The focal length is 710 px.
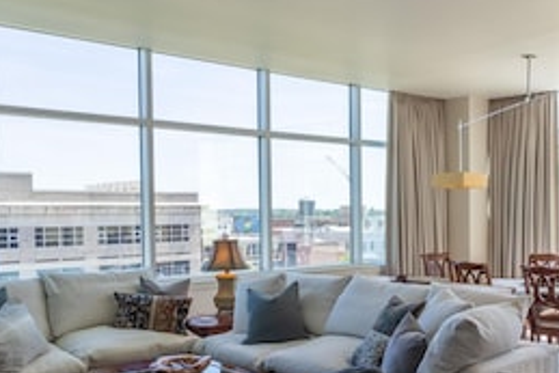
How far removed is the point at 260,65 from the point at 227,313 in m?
2.71

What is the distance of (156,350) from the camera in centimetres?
540

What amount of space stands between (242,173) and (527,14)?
3637 mm

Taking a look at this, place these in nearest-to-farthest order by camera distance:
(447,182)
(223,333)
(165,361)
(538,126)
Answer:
(165,361)
(223,333)
(447,182)
(538,126)

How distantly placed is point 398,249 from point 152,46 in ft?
11.7

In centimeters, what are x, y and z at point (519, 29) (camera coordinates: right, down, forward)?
(189, -126, 543)

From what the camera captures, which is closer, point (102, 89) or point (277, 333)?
point (277, 333)

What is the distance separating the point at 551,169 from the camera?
8.21 metres

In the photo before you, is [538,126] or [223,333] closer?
[223,333]

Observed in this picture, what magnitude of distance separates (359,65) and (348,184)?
68.4 inches

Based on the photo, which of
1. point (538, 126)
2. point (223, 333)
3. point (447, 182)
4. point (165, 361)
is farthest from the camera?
point (538, 126)

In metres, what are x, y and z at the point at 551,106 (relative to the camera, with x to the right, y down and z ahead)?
(3.30, -1.00, 8.24)

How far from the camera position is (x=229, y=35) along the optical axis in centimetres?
627

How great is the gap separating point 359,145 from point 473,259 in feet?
6.88

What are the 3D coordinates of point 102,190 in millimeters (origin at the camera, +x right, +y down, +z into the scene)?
(-1499, 58, 6813)

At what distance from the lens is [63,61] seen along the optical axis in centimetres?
669

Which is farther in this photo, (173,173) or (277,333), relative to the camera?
(173,173)

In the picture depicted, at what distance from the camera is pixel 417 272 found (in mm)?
8619

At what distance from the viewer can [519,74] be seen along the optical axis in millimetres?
7151

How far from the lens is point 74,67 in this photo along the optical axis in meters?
6.74

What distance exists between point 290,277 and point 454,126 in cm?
382

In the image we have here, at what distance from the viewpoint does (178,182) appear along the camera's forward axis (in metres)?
7.23

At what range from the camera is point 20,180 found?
21.1 feet
